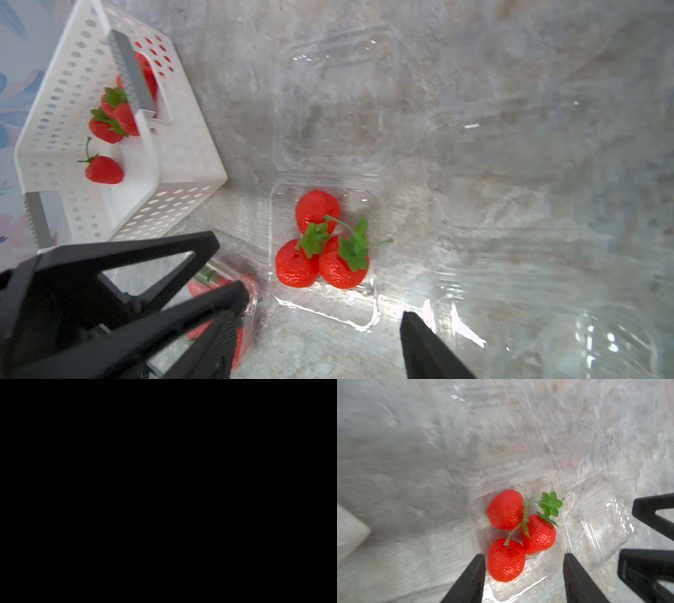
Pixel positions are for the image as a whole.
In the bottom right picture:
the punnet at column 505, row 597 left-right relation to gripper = left
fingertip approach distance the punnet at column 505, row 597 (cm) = 4
